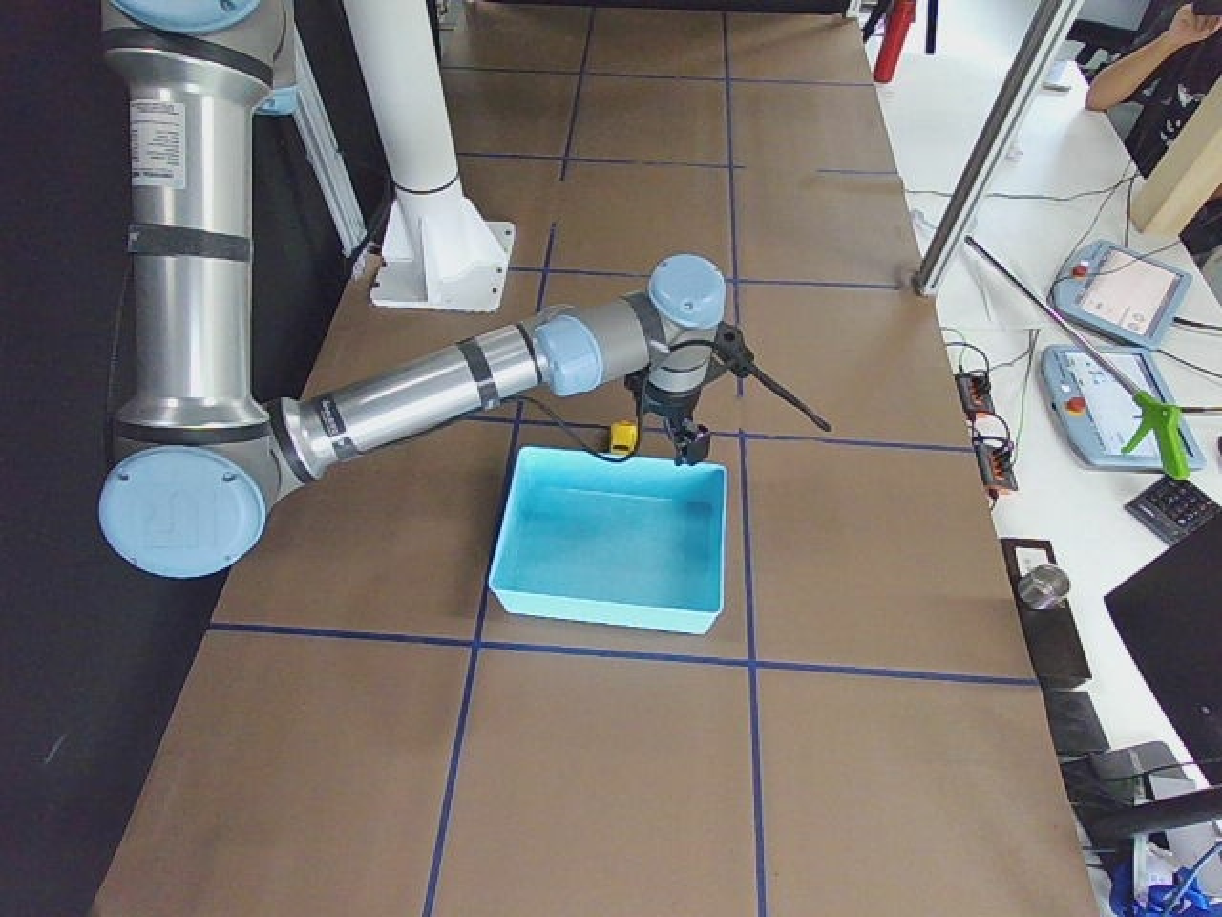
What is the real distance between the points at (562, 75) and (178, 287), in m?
1.68
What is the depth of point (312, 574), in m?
1.09
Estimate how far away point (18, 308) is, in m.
0.75
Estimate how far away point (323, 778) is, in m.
0.92
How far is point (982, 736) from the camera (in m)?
0.95
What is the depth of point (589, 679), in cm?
99.5
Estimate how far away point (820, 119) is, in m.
1.82
